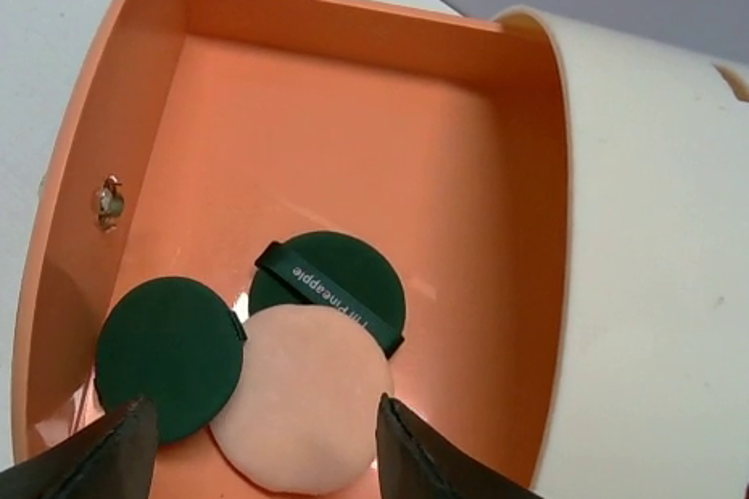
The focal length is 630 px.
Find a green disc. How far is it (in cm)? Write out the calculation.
Position in the image: (171, 340)
Endpoints: (108, 319), (231, 393)
Size in pixels = sqrt((231 - 108)^2 + (393 - 319)^2) = 144 px
True size ≈ 4.5 cm
Distance from the camera = focal length * true size / size in pixels = 630 * 4.5 / 144 = 19.7 cm
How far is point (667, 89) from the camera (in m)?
0.170
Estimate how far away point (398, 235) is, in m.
0.223
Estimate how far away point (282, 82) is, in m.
0.237
